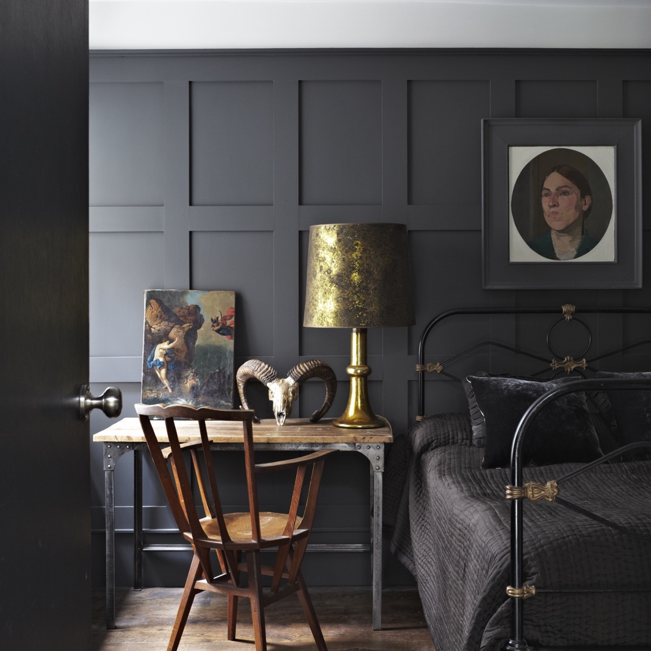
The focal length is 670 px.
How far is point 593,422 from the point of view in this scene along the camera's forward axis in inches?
115

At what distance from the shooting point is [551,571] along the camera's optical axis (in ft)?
5.46

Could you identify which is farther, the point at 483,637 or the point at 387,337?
the point at 387,337

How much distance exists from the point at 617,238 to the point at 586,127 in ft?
1.83

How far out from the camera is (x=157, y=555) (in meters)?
3.24

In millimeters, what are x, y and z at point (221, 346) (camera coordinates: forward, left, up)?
(3242, 508, -103)

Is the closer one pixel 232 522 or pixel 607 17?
pixel 232 522

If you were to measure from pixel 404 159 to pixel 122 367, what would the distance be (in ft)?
5.64

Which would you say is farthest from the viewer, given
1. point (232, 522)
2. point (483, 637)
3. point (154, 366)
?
point (154, 366)

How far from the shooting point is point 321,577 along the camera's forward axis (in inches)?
128

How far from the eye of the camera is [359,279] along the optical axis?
281 centimetres

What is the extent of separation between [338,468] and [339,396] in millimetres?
353

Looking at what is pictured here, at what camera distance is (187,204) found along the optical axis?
327cm

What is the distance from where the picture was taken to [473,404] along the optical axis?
2939mm

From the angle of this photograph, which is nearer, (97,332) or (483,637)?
(483,637)

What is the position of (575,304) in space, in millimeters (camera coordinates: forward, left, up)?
(3289, -1231, 104)

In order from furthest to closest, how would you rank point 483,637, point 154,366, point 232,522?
1. point 154,366
2. point 232,522
3. point 483,637

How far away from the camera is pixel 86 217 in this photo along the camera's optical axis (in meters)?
1.24

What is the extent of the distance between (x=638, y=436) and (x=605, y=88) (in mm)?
1711

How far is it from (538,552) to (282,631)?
143 centimetres

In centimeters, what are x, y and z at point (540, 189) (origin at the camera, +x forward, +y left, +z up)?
(323, -104, 66)

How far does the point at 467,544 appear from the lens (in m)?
1.95

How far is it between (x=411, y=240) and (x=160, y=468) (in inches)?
65.7
